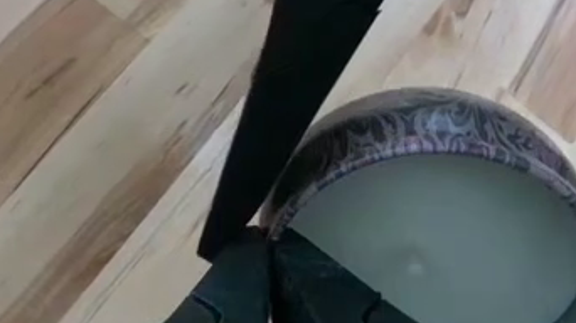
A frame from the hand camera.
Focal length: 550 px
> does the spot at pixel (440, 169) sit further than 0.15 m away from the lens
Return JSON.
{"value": false}
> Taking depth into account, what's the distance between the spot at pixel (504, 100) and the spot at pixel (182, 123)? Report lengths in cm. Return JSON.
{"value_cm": 15.1}
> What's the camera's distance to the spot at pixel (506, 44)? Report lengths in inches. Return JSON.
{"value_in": 10.8}
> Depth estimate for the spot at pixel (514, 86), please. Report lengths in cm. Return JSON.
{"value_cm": 27.1}
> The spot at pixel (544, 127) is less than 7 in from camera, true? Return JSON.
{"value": false}
